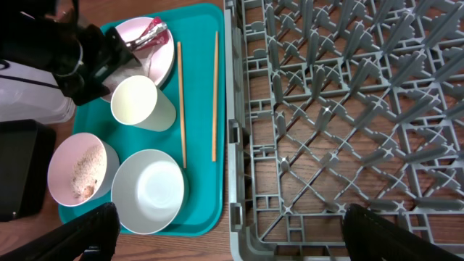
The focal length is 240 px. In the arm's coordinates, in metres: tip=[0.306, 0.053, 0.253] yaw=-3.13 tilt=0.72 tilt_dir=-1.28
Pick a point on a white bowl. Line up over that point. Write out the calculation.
White bowl: at (150, 185)
Where the gripper would land: (272, 199)
Gap right in the image ≈ -0.197 m
Gap up in the image ≈ 0.018 m
Image right, in the arm's axes = (cos(yaw), sin(yaw)) = (cos(-3.13), sin(-3.13)) = (-1.000, -0.012)
Image up, in the arm's axes = (-sin(yaw), cos(yaw)) = (0.012, -1.000)
Move = gap right × image right + gap up × image up = -0.197 × (-1.000, -0.012) + 0.018 × (0.012, -1.000) = (0.197, -0.016) m
Target = tip + move = (0.306, 0.053) + (0.197, -0.016) = (0.503, 0.037) m
Distance to move = √(0.197² + (-0.016)²) = 0.198 m
Lined up to begin with (within 0.02 m)? 0.198 ≥ 0.02, so no
